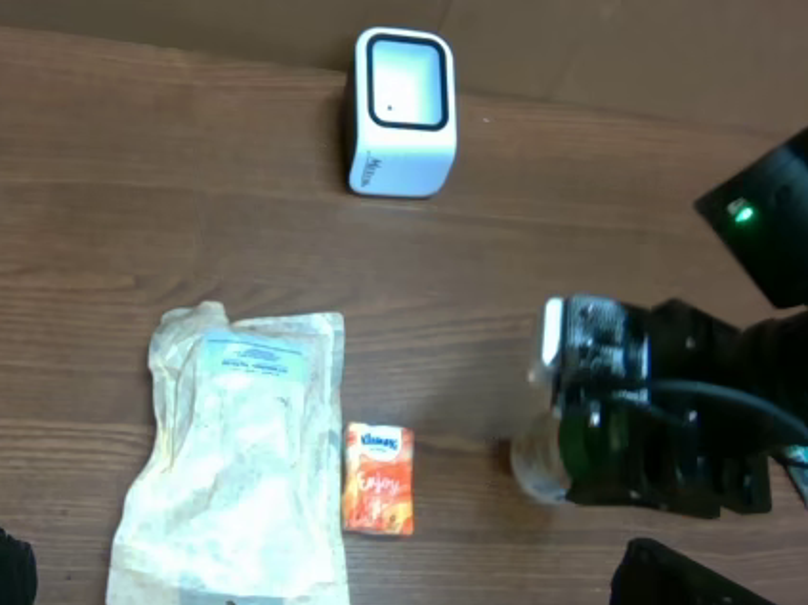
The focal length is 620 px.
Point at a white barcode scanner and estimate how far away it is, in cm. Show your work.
Location: (402, 75)
Edge pixels: (346, 112), (455, 112)
Size in pixels = 455 − 346 = 109 px
Physical size ≈ 9.4 cm
Distance from the camera = focal length × physical size ÷ size in pixels = 620 × 9.4 ÷ 109 = 53.5 cm
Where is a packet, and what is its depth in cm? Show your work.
Location: (377, 502)
Edge pixels: (378, 426), (378, 533)
Size in pixels = 533 − 426 = 107 px
Physical size ≈ 7.4 cm
Distance from the camera = focal length × physical size ÷ size in pixels = 620 × 7.4 ÷ 107 = 42.9 cm
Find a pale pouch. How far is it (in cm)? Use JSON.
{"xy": [228, 550], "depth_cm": 40.3}
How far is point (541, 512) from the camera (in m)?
0.482
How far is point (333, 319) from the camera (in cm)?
49.6
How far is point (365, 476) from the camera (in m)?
0.435
